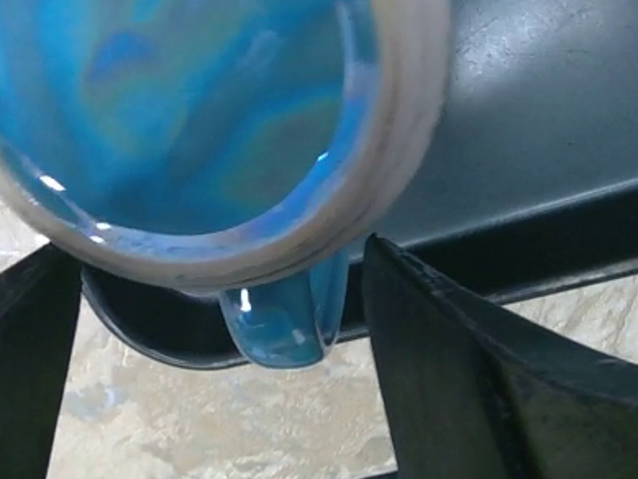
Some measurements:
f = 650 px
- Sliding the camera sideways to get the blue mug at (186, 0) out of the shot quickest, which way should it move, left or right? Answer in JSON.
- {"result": "right"}
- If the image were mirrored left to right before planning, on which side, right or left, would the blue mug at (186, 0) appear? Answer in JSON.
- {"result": "right"}
